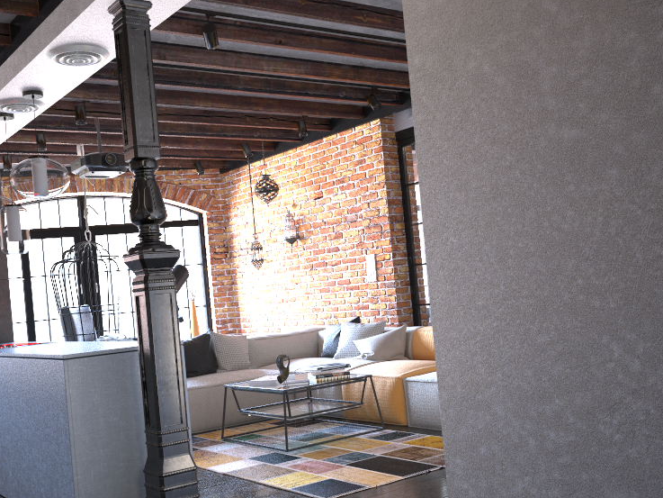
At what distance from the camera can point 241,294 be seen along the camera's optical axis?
31.4ft

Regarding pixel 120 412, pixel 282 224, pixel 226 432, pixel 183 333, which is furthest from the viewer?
pixel 183 333

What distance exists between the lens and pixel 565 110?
1.67 m

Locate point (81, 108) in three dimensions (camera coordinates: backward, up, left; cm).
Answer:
(-630, 111, 199)

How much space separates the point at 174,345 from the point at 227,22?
227cm

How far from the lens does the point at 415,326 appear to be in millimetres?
7502

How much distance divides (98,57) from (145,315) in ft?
5.53

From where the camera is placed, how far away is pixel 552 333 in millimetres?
1716

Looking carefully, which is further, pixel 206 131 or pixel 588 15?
pixel 206 131

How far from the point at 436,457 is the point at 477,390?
2.84m

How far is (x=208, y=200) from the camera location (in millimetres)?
9694

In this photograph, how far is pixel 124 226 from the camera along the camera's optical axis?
9.63 meters

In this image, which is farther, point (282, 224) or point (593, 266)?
point (282, 224)

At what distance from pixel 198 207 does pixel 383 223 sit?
300 centimetres

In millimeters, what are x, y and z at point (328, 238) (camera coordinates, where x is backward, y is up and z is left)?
(-8179, 109, 30)

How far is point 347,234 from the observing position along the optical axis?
26.0 ft

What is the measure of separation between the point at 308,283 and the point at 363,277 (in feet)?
3.03

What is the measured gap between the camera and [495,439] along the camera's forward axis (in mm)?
1849

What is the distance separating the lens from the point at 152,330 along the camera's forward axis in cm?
346

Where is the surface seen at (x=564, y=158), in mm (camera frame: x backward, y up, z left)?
(-1680, 187, -480)

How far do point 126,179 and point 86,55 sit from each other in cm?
509

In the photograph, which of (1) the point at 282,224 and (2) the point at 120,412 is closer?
(2) the point at 120,412

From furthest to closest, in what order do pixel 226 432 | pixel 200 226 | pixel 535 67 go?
pixel 200 226, pixel 226 432, pixel 535 67
